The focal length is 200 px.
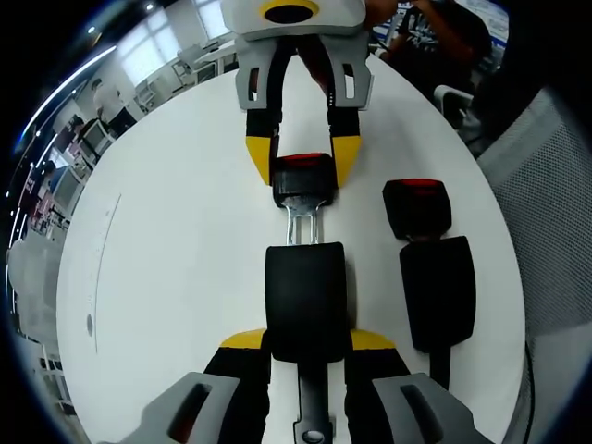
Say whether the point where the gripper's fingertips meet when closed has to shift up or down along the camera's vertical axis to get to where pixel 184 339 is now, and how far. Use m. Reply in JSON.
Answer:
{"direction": "down", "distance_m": 0.032}

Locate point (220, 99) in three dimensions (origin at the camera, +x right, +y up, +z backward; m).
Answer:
(-0.169, 0.277, -0.303)

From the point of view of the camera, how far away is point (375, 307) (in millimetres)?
125

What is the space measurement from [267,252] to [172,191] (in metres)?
0.174

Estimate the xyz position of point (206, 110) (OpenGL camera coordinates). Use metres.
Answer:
(-0.187, 0.240, -0.288)

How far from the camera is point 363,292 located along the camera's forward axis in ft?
0.427

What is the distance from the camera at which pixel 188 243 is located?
16.5 cm

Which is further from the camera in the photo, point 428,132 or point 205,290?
point 428,132

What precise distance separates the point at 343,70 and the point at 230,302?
192mm

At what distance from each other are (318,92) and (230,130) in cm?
14.8

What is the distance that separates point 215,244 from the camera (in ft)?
0.526

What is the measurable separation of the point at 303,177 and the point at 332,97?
67 mm

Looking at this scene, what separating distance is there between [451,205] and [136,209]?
38.0 centimetres

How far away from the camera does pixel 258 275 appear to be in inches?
5.70

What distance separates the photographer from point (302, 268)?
0.366 feet

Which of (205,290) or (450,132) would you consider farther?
(450,132)

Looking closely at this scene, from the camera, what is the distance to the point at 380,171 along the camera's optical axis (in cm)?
16.8

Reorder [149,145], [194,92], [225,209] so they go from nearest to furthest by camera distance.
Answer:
[225,209] → [149,145] → [194,92]

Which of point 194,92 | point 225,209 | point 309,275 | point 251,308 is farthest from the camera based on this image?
point 194,92

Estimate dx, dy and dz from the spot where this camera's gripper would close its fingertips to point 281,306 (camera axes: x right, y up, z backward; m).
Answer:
(-0.016, 0.018, 0.010)

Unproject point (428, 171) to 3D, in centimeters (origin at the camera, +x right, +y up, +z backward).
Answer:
(12.6, 6.4, -16.2)

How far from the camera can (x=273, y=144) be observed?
14.6 cm

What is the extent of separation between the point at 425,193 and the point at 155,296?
25.4cm

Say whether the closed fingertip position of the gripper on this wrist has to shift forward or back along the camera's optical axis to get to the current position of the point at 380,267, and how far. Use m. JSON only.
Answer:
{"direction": "forward", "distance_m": 0.020}

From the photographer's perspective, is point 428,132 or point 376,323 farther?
point 428,132

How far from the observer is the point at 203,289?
0.145 meters

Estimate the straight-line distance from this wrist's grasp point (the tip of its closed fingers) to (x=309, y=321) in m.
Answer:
0.019
